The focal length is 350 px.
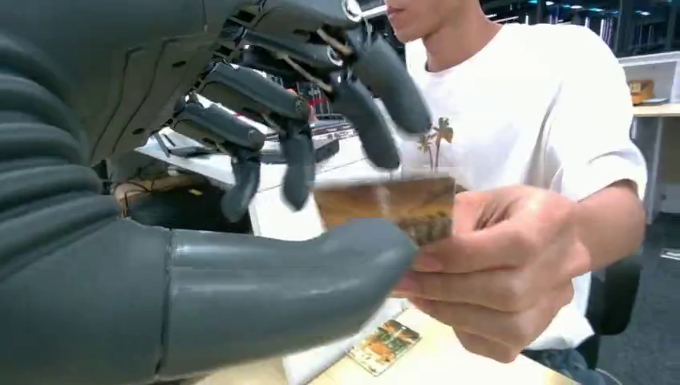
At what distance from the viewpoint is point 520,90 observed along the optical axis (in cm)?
48.4

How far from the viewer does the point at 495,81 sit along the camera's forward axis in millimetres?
503

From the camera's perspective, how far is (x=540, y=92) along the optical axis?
0.471m
